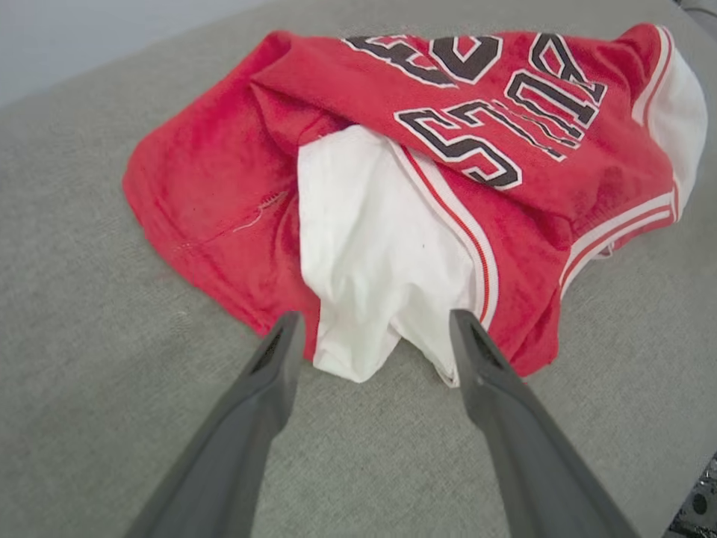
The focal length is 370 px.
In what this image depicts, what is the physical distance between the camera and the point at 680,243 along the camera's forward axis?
272mm

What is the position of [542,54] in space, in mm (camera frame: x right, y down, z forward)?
(124, -146, 232)

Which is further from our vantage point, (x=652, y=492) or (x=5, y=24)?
(x=5, y=24)

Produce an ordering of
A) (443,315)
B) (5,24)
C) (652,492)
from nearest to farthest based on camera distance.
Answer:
(443,315) → (652,492) → (5,24)

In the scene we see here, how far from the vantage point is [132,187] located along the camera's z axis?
206 millimetres

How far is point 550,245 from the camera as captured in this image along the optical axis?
0.190 meters

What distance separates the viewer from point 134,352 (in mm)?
187

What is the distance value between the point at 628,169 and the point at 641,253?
0.093 metres

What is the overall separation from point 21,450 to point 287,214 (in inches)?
6.58

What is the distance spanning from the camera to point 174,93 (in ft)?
0.829

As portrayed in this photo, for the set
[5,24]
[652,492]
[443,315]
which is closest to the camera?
[443,315]

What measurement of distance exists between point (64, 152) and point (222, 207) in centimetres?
11.0

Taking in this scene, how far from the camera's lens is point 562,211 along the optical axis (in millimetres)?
180

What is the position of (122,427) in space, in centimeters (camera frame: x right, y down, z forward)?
(-11.1, 7.5, 17.7)

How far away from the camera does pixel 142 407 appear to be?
0.591 ft

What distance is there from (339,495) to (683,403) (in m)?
0.241

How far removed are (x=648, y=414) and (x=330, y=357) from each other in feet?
0.712

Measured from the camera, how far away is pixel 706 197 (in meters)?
0.296

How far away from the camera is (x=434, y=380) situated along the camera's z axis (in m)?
0.205

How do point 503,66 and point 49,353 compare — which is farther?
point 503,66

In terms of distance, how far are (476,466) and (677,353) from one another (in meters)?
0.177

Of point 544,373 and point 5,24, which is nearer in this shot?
point 544,373

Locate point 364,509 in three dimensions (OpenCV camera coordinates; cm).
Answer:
(0.3, 12.0, 18.3)
